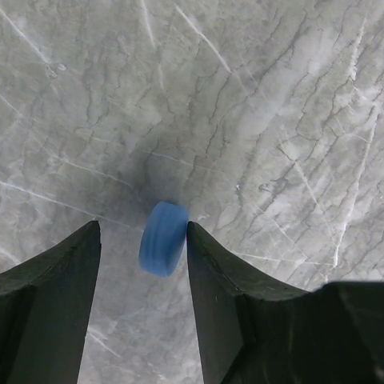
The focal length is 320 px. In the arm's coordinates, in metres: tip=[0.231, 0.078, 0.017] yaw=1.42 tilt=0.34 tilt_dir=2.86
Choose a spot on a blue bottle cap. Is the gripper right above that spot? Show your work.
Blue bottle cap: pixel (163, 238)
Where the gripper would land: (141, 229)
Error right in the picture ~ 0.010 m
Error up in the picture ~ 0.002 m
Picture right, in the arm's axes = (cos(yaw), sin(yaw)) = (cos(1.42), sin(1.42)) = (0.150, 0.989)
Picture up, in the arm's axes = (-sin(yaw), cos(yaw)) = (-0.989, 0.150)
Move = error right * picture right + error up * picture up = 0.010 * (0.150, 0.989) + 0.002 * (-0.989, 0.150) = (0.000, 0.010) m
New position = tip + move = (0.231, 0.078) + (0.000, 0.010) = (0.231, 0.088) m
Length of the move = sqrt(0.000**2 + 0.010**2) = 0.010 m
Lined up (within 0.02 m)? 0.010 < 0.02, so yes
